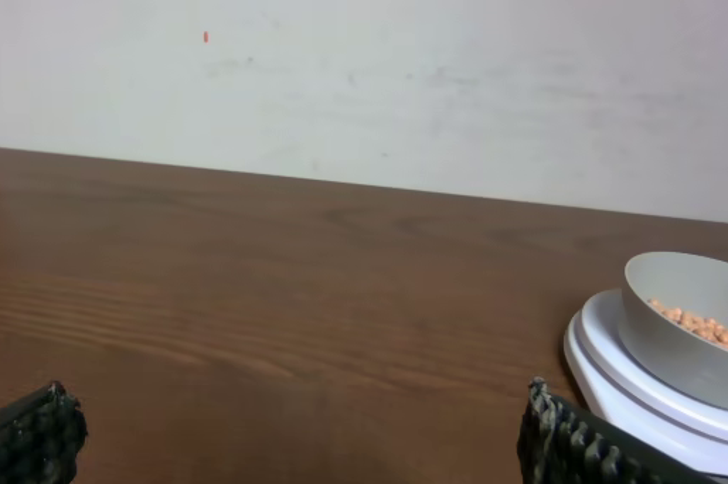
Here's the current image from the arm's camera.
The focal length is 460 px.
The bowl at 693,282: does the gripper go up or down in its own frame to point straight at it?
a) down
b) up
a) down
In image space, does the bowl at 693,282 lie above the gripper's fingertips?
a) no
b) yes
b) yes
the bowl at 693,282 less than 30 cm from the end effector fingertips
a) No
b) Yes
a) No
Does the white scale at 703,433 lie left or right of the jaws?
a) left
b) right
b) right
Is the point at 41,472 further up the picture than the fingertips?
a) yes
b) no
b) no
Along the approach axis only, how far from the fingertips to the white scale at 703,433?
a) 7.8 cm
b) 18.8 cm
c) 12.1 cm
c) 12.1 cm
